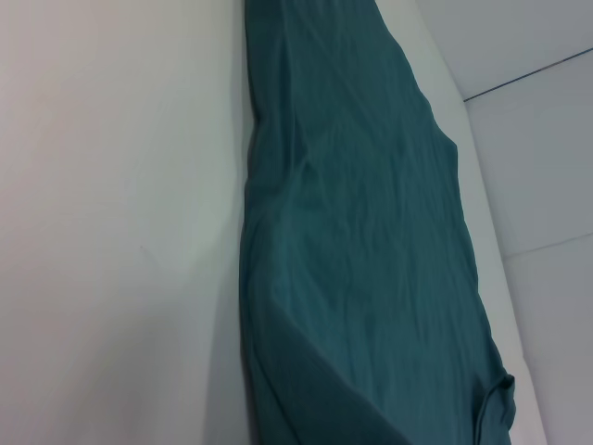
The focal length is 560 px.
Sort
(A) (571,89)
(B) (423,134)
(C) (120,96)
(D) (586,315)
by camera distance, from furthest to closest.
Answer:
(A) (571,89)
(D) (586,315)
(B) (423,134)
(C) (120,96)

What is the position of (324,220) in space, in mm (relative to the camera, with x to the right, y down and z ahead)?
(22, -4, 349)

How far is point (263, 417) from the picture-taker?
23.3cm

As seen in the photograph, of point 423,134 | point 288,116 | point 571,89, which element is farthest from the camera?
point 571,89

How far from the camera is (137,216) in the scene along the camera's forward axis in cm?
20.8

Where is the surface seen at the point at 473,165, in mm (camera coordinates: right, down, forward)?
(341, -113, 1054)

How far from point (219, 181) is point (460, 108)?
0.948m

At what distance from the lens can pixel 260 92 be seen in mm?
322

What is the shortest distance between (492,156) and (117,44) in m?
0.998

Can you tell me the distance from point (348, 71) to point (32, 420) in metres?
0.416

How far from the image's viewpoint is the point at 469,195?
0.900 m

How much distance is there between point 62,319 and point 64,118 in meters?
0.069

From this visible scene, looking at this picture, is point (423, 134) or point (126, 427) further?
point (423, 134)

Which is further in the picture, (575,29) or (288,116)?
(575,29)

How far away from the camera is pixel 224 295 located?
0.786 feet

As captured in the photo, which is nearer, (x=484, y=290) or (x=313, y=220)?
(x=313, y=220)

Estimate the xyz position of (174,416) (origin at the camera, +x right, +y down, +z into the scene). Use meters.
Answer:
(-0.039, 0.065, 0.193)

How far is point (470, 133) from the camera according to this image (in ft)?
3.707

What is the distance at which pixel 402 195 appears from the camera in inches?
21.12

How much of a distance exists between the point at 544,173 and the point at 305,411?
93.2cm

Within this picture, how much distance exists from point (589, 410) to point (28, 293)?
87.4cm

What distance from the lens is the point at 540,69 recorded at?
3.651ft

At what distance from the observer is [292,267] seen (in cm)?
28.8
